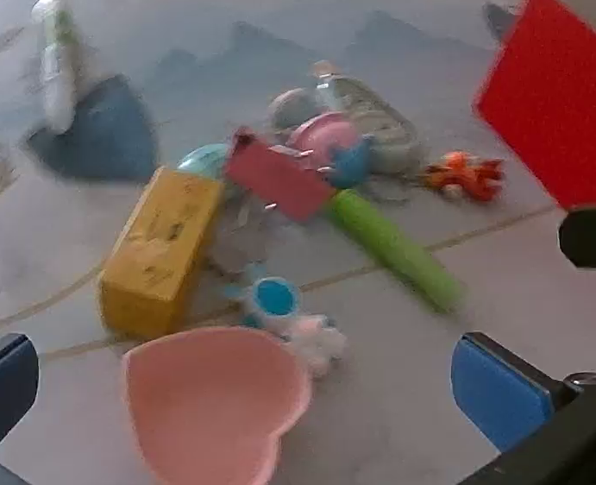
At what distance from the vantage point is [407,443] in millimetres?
263

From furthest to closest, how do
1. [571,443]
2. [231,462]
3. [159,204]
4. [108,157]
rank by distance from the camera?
[108,157] > [159,204] > [231,462] > [571,443]

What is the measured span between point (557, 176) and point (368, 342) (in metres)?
0.197

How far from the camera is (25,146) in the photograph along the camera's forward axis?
12.36 inches

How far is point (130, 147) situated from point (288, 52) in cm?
15.7

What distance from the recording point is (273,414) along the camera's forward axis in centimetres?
22.8

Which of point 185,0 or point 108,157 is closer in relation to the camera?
point 108,157

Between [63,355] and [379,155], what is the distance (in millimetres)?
206

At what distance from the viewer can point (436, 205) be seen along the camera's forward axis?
37.0cm

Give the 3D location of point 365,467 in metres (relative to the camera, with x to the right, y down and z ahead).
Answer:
(0.028, 0.091, 0.250)

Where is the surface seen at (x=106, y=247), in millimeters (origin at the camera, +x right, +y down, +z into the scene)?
(-87, 3, 288)

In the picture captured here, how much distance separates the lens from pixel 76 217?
0.966 feet

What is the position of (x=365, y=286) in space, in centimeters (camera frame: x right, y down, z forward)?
(3.3, 2.1, 31.5)

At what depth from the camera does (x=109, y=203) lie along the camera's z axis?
30.6 cm

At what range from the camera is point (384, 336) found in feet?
0.975

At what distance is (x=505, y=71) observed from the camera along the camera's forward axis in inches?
16.47

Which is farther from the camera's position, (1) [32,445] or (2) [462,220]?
(2) [462,220]

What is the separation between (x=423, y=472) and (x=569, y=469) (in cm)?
19.0

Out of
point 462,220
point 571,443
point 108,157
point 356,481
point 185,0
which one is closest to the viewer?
point 571,443

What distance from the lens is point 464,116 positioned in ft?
1.464

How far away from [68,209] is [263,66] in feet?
0.595

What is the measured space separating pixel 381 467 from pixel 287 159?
0.148 metres

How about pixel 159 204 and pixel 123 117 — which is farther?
pixel 123 117
